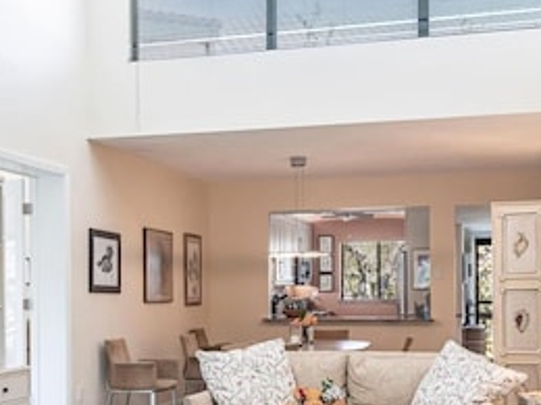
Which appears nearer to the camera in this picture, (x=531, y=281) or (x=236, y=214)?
(x=531, y=281)

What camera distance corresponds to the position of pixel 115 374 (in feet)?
22.8

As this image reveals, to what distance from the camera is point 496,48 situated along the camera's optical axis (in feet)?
21.6

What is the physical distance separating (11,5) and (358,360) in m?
3.40

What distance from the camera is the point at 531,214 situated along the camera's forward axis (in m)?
6.82

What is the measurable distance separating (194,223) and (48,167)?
11.3ft

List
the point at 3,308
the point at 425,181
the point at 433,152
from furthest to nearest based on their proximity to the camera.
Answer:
the point at 425,181 > the point at 433,152 > the point at 3,308

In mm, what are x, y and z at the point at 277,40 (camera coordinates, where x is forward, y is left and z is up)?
(7053, -47, 1241)

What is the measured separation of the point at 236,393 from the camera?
17.6 ft

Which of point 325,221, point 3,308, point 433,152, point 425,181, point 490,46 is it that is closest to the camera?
point 3,308

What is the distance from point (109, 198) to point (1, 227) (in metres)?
2.39

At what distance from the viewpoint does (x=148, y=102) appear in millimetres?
7167

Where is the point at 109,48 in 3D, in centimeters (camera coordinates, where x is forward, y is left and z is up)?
(731, 131, 124)

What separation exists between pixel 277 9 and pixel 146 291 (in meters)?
2.89

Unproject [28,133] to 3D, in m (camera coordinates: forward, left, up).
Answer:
(6.31, 1.72, 0.48)

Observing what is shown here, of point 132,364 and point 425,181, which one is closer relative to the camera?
point 132,364

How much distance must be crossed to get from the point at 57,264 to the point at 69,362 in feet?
2.49

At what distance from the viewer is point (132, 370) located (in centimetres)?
693

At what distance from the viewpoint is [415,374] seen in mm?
5599

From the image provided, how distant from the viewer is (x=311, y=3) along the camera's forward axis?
7.07 meters

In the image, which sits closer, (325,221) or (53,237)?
(53,237)

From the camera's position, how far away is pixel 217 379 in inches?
212

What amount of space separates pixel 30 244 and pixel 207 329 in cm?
367
